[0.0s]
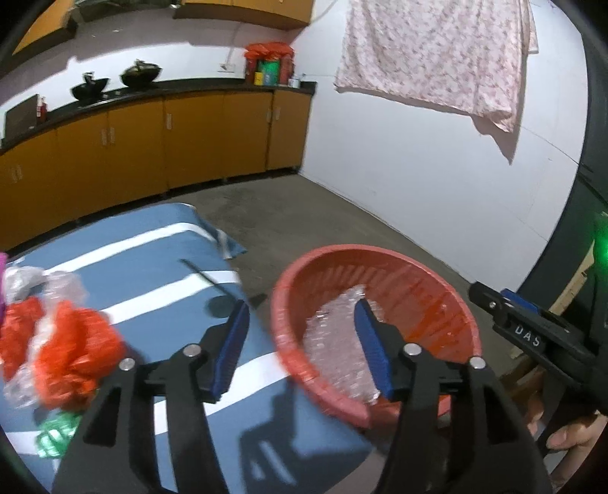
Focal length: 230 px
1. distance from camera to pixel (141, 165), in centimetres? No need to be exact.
Pixel (141, 165) sits 116 cm from the camera.
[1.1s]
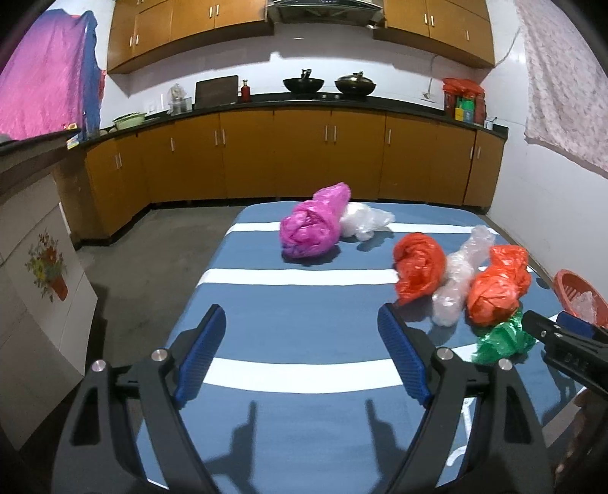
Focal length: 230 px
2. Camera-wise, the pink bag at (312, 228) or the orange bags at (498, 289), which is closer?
Looking at the pink bag at (312, 228) and the orange bags at (498, 289), what sits nearer the lens is the orange bags.
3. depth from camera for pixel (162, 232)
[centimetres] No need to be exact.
Looking through the camera, pixel (162, 232) is about 145 cm away.
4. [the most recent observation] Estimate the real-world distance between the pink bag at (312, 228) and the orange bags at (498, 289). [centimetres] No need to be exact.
A string stretched from the pink bag at (312, 228) to the orange bags at (498, 289) would measure 23 cm.
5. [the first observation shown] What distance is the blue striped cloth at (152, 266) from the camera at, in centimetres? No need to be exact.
As far as I can tell, the blue striped cloth at (152, 266) is 26 cm from the camera.
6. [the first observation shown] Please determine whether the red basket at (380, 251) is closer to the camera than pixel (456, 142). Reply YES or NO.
YES
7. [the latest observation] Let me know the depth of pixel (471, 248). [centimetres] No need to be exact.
Relative to the camera, pixel (471, 248) sits at a depth of 24 cm.
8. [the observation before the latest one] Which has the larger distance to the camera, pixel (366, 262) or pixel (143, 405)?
Of pixel (366, 262) and pixel (143, 405), the one sitting further away is pixel (366, 262).
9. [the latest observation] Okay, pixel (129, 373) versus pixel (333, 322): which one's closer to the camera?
For pixel (129, 373) versus pixel (333, 322), closer to the camera is pixel (129, 373).
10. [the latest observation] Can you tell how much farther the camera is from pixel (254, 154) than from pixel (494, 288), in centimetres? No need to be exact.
The front-to-back separation from pixel (494, 288) back to pixel (254, 154) is 132 cm.
